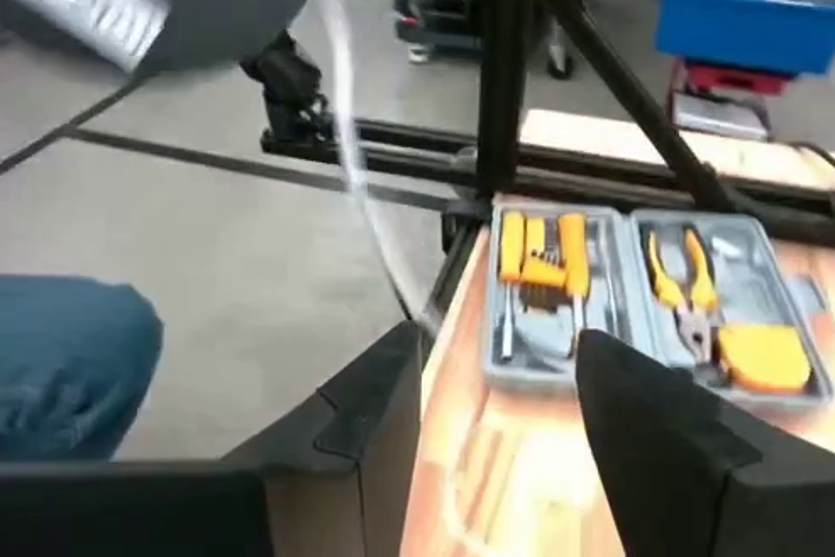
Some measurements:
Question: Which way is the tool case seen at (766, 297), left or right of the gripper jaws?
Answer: right

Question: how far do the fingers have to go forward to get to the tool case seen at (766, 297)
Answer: approx. 31.6 centimeters

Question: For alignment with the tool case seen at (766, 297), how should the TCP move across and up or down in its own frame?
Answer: right by 25.0 centimeters and down by 13.6 centimeters

